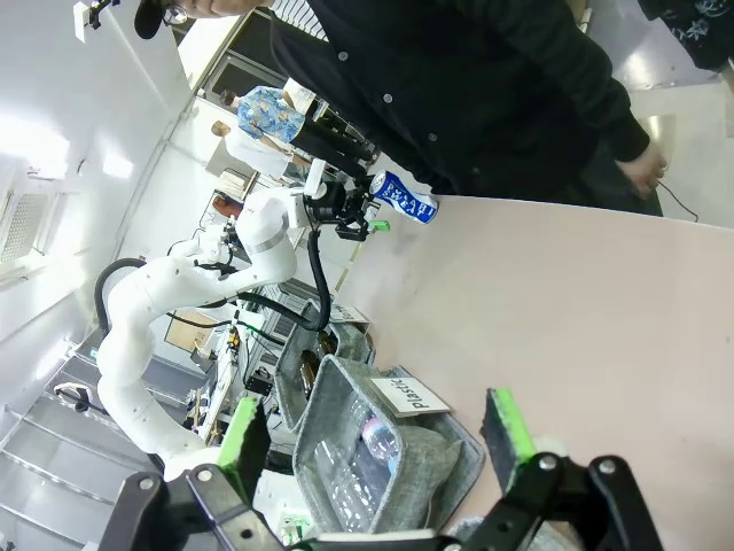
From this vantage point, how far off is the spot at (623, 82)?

1.524m

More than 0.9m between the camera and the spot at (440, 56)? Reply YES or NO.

NO

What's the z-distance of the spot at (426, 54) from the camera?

0.550m

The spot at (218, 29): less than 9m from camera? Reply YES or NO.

YES

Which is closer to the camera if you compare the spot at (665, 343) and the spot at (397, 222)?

the spot at (665, 343)

